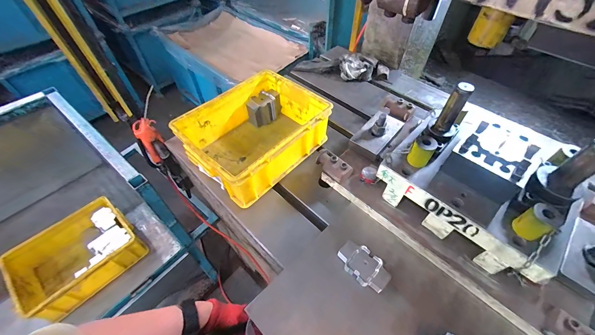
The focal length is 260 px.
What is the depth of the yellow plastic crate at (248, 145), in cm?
68.5
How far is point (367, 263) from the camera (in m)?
0.493
